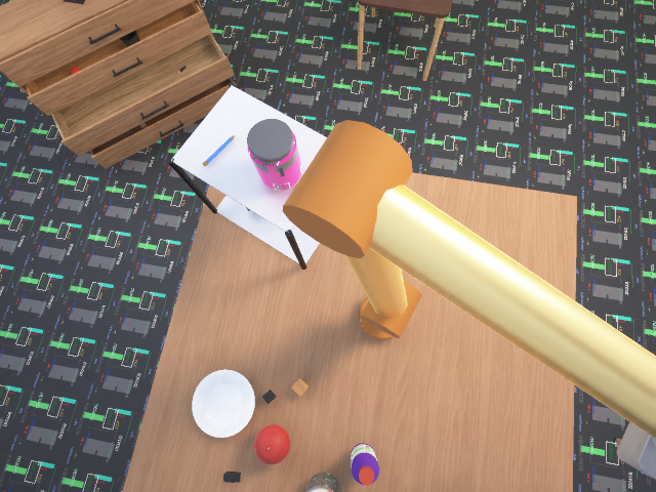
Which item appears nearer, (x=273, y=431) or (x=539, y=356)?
(x=539, y=356)

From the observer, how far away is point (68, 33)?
1612mm

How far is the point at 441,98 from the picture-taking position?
221.4cm

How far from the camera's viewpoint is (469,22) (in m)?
2.348

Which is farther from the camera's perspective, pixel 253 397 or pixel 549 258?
pixel 549 258

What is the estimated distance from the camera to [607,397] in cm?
38.0

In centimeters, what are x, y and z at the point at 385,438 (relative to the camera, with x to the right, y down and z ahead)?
(13.5, 44.9, 92.6)

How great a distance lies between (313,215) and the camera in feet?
1.118

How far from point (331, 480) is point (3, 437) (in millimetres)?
1817

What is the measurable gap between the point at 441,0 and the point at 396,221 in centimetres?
190.2

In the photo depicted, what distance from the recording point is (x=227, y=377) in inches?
38.08

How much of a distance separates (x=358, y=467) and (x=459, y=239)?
2.043 feet

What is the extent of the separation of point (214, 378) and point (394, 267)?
0.637m

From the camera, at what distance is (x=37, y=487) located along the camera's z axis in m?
1.759

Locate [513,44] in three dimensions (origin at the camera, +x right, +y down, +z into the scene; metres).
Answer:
(1.070, -1.164, 2.292)

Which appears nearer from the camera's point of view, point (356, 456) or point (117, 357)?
point (356, 456)

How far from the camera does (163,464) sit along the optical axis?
931 millimetres
